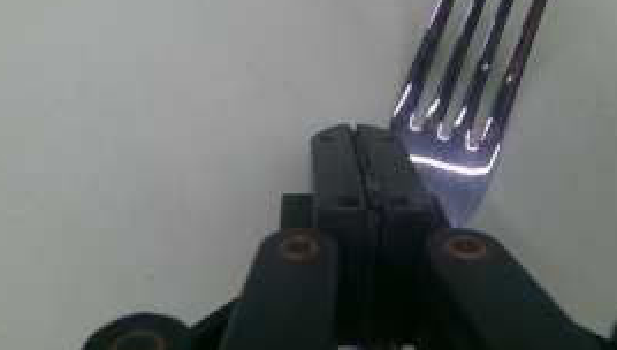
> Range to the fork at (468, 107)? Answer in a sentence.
The depth is 113 millimetres.
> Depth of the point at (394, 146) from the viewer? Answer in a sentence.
Its depth is about 90 millimetres.
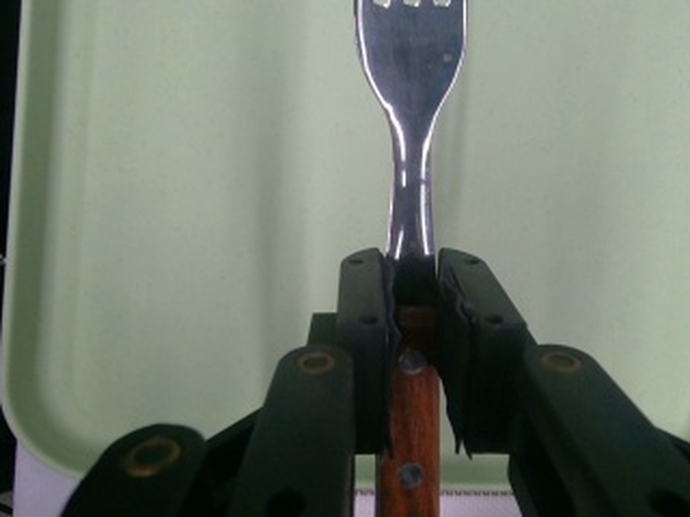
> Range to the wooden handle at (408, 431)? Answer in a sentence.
The depth is 88 millimetres.
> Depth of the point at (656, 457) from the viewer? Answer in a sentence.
Its depth is about 49 millimetres.
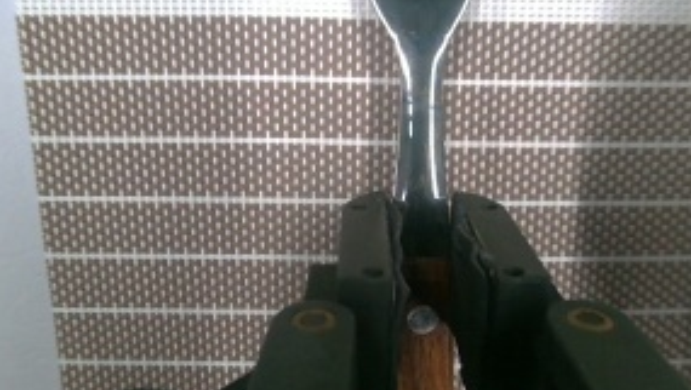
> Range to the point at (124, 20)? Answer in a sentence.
The depth is 108 millimetres.
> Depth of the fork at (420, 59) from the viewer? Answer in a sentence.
Its depth is about 87 millimetres.
